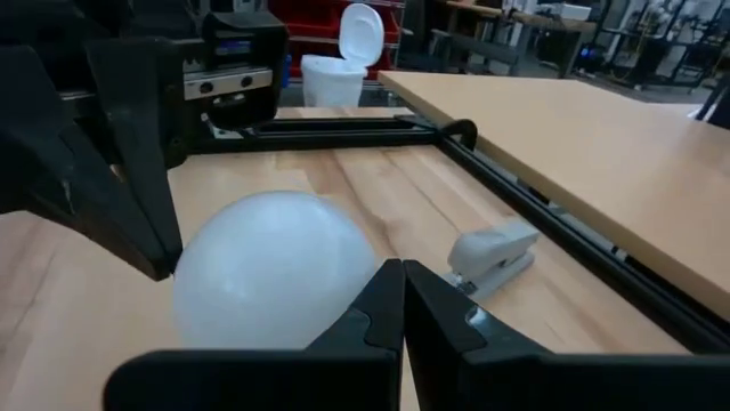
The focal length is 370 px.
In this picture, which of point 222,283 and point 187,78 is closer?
point 222,283

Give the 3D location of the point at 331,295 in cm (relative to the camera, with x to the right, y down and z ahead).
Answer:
(-0.9, 2.3, 9.5)

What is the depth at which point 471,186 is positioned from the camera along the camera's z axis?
47.3cm

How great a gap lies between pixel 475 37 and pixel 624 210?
3622 millimetres

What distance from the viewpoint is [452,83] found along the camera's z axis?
2.985 ft

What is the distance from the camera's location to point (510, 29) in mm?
3087

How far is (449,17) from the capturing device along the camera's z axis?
3529 mm

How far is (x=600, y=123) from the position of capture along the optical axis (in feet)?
2.489

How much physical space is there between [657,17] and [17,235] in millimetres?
6662

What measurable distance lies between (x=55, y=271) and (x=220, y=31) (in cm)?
23.2

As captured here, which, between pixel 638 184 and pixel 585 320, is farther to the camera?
pixel 638 184

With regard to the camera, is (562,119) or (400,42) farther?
(400,42)

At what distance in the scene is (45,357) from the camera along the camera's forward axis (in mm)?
216

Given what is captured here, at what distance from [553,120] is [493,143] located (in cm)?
24.5

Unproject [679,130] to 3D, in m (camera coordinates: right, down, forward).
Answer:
(0.669, -0.161, 0.779)

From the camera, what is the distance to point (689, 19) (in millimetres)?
4669

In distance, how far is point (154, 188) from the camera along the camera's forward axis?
122 mm
